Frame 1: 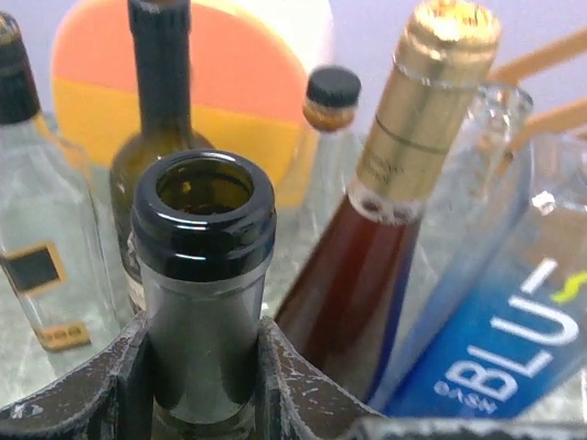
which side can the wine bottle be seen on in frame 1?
left

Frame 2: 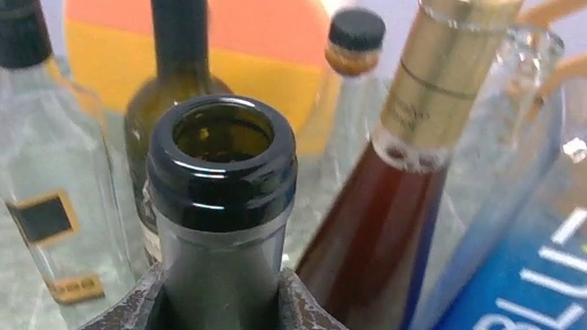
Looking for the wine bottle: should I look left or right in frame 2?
left

